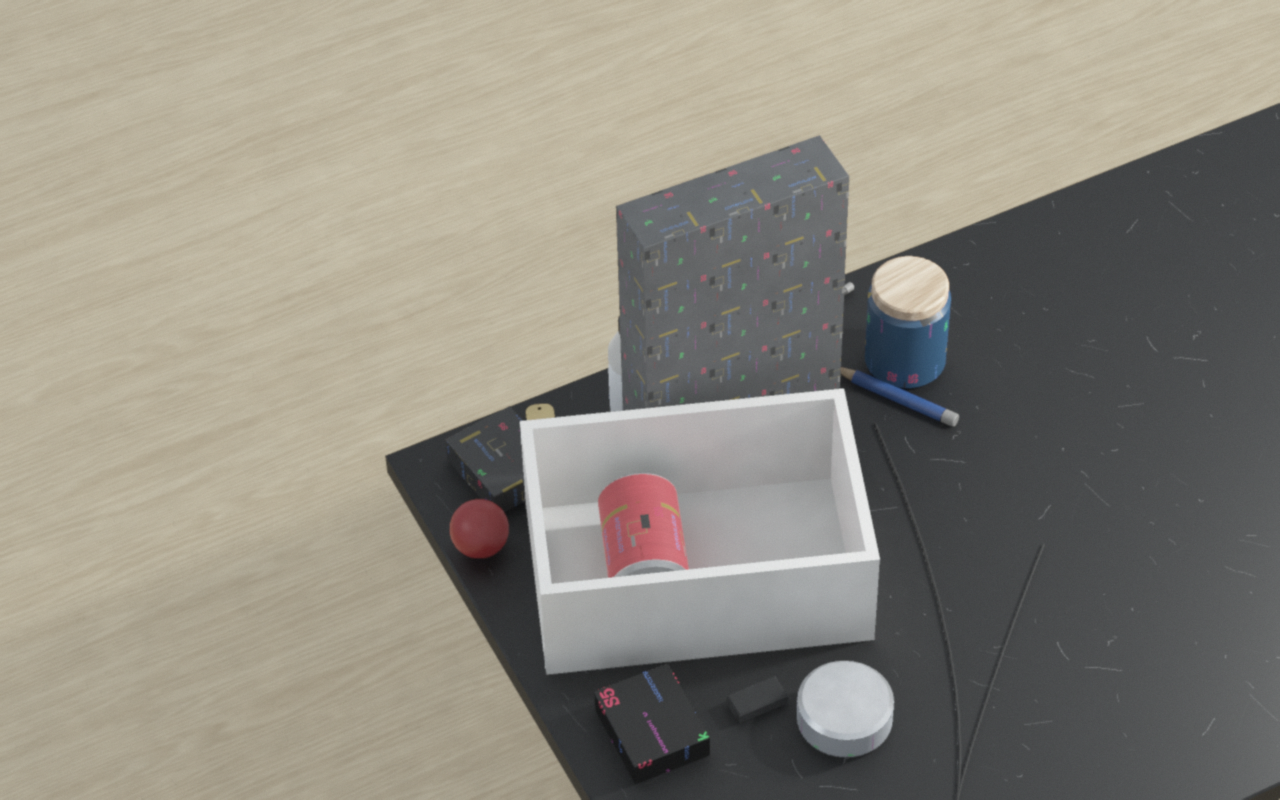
lens-to-box at column 651, row 723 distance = 2.7 meters
estimated depth of the ball at column 479, row 528 = 2.9 meters
camera depth of the jar at column 907, row 322 = 3.0 meters
the can at column 845, row 709/the spot at pixel column 491, row 245 closer to camera = the can at column 845, row 709
